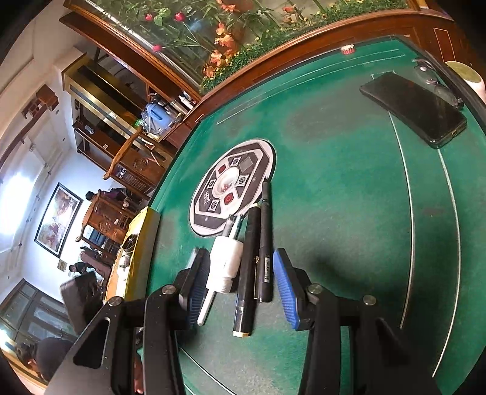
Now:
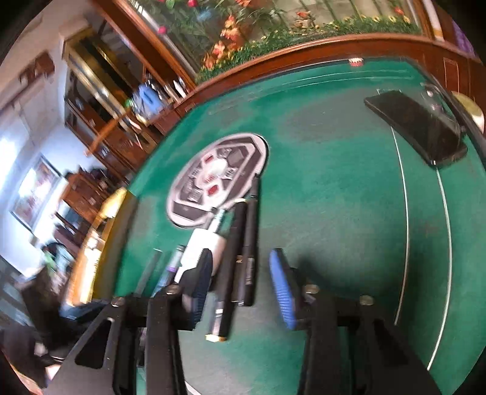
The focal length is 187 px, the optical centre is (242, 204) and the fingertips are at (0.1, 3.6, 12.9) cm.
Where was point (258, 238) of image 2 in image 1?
[273, 239]
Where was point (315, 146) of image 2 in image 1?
[317, 144]
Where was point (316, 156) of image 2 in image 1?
[319, 154]
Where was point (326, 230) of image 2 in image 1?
[333, 226]
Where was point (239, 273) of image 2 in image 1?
[258, 272]
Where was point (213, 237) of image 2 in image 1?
[232, 242]
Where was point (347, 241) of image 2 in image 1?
[353, 234]
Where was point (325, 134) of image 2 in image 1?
[326, 130]
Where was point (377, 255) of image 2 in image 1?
[384, 244]
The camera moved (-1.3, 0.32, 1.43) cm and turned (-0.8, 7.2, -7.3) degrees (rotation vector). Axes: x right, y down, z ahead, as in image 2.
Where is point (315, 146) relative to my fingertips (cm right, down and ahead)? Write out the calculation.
In image 1: (317, 144)
Lens distortion: too large to triangulate
Estimated depth ≈ 21.3 cm
Right of the camera ≈ 9.1 cm
Down from the camera ≈ -7.2 cm
From the fingertips = (right, down, depth) - fingertips = (9.1, -7.2, 21.3) - (0.1, 3.6, 12.9) = (9.0, -10.8, 8.4) cm
Between the fingers? no
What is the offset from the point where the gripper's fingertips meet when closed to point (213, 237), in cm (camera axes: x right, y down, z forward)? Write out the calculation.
In image 1: (232, 242)
Lens distortion: small
Without the rotation = (232, 242) rotated by (0.8, -7.2, 7.3) degrees = (204, 237)
Parallax in x = 204 - 213 = -9 px, too small to triangulate
Estimated depth ≈ 17.2 cm
Right of the camera = (x - centre x) * depth / focal length = (213 - 242) * 17.2 / 187 = -2.7 cm
Down from the camera = (y - centre y) * depth / focal length = (237 - 204) * 17.2 / 187 = 3.0 cm
From the fingertips = (right, down, depth) - fingertips = (-2.7, 3.0, 17.2) - (0.1, 3.6, 12.9) = (-2.8, -0.6, 4.3) cm
Between the fingers? no
